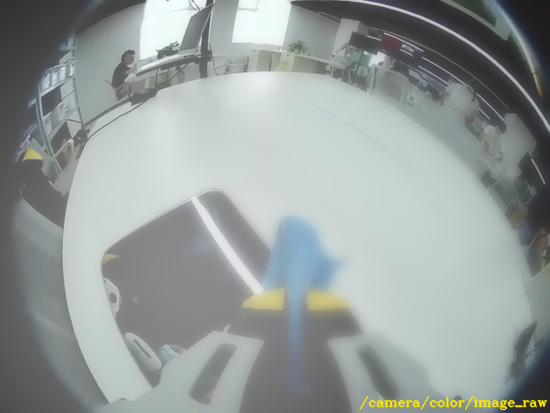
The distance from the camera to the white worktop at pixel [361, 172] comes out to 0.24 meters.
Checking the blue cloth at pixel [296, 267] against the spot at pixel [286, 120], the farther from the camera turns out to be the spot at pixel [286, 120].
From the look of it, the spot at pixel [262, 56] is 3.14 meters from the camera.
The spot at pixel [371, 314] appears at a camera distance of 0.12 meters.
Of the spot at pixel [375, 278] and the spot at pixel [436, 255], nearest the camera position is the spot at pixel [375, 278].
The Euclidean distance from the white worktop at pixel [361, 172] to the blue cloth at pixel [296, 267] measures 0.19 meters.
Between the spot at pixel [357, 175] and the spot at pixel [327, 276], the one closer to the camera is the spot at pixel [327, 276].
